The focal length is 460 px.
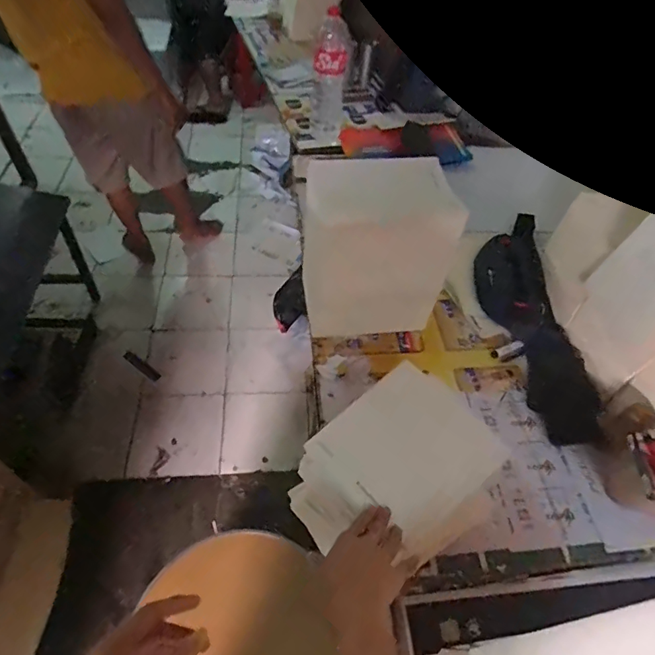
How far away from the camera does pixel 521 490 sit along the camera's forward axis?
0.74 m

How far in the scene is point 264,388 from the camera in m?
1.80

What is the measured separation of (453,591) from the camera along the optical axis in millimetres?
650

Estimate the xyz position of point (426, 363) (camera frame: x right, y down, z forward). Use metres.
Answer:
(0.187, 0.069, 0.876)

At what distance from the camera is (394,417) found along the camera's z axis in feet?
2.46

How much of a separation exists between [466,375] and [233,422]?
1098 mm

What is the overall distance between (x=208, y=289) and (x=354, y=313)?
150.6 centimetres

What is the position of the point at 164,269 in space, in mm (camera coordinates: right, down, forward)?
(-809, -285, 2306)

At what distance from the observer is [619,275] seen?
0.77 m

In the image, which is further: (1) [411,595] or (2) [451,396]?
(2) [451,396]

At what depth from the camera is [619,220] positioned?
32.66 inches

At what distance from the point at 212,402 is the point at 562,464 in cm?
135.6

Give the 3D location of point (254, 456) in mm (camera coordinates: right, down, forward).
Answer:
(-260, 460, 1666)

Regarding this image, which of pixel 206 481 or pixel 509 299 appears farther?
pixel 206 481

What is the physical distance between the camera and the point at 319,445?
2.198 ft

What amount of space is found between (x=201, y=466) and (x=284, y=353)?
0.52 meters

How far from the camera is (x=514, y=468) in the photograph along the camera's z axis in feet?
2.49

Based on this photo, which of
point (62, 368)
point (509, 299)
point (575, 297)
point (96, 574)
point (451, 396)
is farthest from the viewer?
point (62, 368)

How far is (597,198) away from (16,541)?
1.53 metres

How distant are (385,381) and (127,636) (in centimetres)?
47.8

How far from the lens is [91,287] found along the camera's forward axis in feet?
7.11

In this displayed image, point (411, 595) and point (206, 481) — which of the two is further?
point (206, 481)

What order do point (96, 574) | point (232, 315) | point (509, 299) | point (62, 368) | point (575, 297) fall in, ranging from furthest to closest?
point (232, 315) → point (62, 368) → point (96, 574) → point (509, 299) → point (575, 297)
